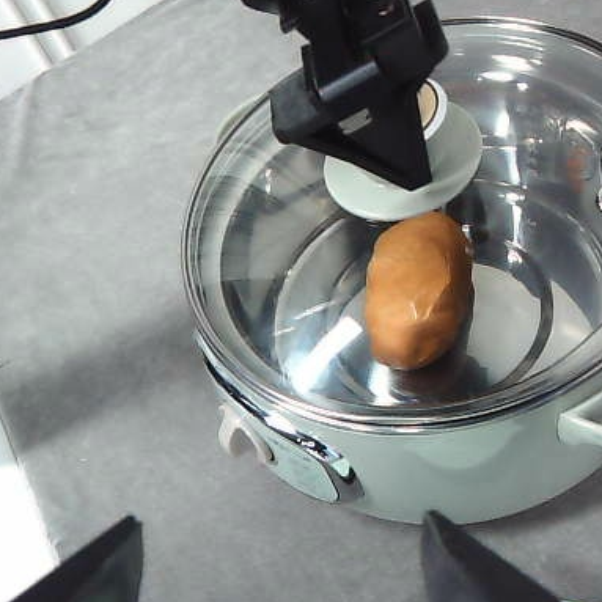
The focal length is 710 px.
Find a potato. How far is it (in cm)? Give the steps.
Position in the image: (417, 299)
Opposite edges: (367, 290), (472, 290)
Apparent size = 472 - 367 = 105 px
Actual size: about 5.6 cm
Depth = focal length * actual size / apparent size = 710 * 5.6 / 105 = 37.9 cm
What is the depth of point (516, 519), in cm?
39.2
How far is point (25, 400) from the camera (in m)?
0.532
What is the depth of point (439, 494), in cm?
33.7
